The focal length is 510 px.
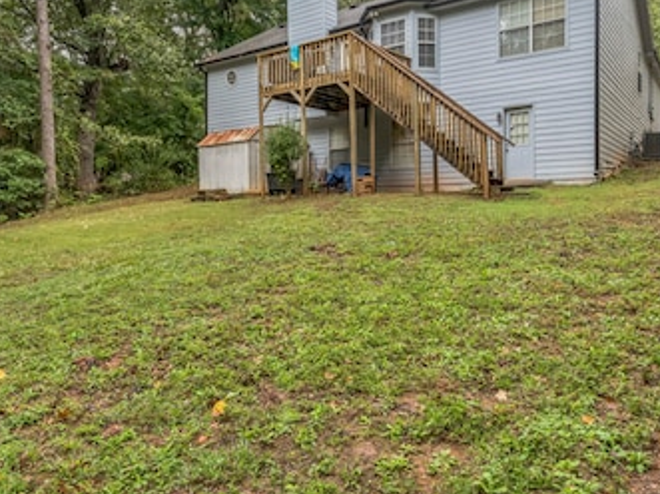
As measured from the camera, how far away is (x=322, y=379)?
3.32 metres

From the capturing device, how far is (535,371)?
3.15 m

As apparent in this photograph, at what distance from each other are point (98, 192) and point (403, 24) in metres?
11.7

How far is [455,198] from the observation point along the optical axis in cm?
978

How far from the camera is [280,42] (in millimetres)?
16050

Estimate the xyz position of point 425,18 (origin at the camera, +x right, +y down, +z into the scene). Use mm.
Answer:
(2535, -6024, 12869)

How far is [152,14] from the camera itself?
20.4m

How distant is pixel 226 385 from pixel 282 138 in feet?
31.1

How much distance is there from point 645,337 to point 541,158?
9078 millimetres

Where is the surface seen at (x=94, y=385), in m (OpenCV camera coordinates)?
(-1.57, 0.92, 3.56)

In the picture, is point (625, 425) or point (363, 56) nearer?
point (625, 425)

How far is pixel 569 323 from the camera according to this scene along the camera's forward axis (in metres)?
3.74

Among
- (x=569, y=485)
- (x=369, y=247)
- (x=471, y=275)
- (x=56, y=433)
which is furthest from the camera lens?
(x=369, y=247)

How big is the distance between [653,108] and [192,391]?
19.3 metres

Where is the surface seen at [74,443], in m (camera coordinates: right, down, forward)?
(-1.38, 1.06, 2.91)

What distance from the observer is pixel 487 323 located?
3834 mm

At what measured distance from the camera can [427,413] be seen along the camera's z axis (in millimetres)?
2836

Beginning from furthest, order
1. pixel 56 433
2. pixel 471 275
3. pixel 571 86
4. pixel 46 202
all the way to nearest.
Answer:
pixel 46 202
pixel 571 86
pixel 471 275
pixel 56 433

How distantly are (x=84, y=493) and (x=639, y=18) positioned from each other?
17548 mm

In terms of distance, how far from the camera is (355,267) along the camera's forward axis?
5423mm

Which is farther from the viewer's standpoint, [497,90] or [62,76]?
[62,76]

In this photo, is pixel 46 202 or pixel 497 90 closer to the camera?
pixel 497 90

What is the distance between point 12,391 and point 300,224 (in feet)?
16.3
